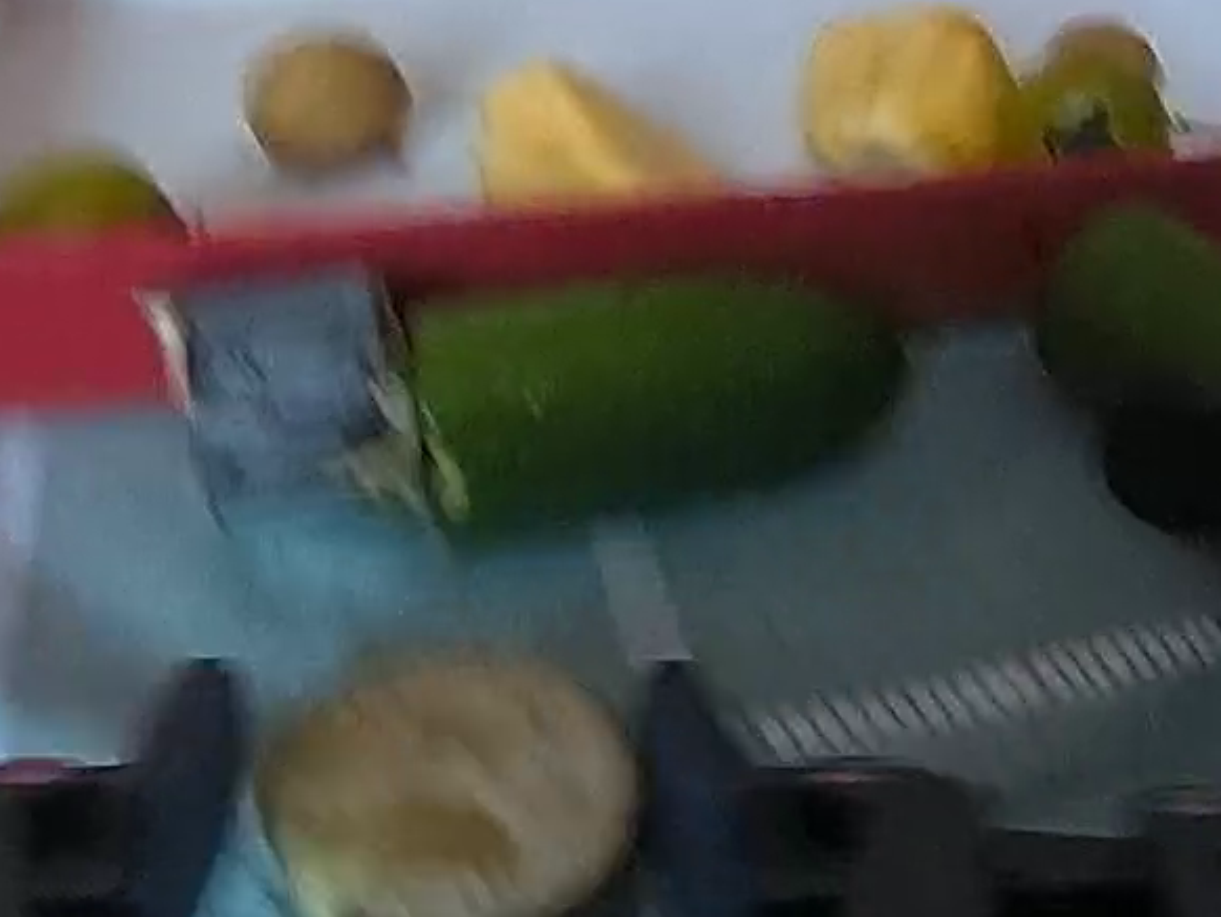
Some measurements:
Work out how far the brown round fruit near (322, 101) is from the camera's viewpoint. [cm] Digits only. 29.6
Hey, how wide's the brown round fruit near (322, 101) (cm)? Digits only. 3.2
